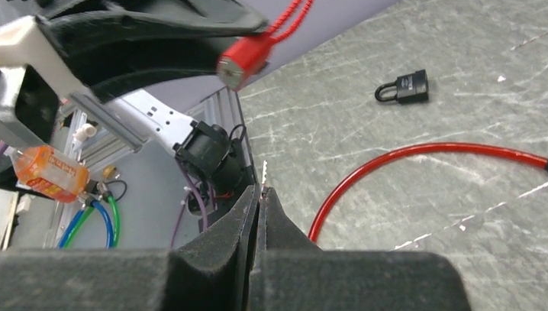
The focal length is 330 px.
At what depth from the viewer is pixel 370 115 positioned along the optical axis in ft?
1.932

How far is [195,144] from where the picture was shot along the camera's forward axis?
525mm

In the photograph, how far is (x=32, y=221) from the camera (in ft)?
8.162

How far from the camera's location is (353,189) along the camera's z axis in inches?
20.52

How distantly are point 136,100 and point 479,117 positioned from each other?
52.6 cm

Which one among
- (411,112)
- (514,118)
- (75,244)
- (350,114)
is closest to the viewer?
(514,118)

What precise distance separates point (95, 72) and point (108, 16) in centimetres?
5.1

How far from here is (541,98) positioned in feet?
1.540

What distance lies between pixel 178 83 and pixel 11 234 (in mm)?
2595

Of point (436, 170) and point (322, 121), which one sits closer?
point (436, 170)

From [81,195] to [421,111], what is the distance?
2.575ft

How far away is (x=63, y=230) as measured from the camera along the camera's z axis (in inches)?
31.82

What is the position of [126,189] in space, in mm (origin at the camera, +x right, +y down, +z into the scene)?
(-351, 80, 786)

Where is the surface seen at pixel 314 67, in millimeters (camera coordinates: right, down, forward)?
(89, -195, 736)

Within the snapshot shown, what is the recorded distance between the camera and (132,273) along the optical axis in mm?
32

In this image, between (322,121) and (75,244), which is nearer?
(322,121)

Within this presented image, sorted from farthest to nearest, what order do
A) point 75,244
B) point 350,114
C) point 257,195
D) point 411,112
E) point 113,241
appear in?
point 75,244
point 113,241
point 350,114
point 411,112
point 257,195

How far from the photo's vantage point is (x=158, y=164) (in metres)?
0.786

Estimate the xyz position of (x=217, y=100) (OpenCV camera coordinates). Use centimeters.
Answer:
(-14.2, -13.8, 82.8)

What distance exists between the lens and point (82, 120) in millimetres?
1123

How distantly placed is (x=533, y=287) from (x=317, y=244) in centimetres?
25.8

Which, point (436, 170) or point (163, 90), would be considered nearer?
point (436, 170)

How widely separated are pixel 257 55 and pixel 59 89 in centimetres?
14.4
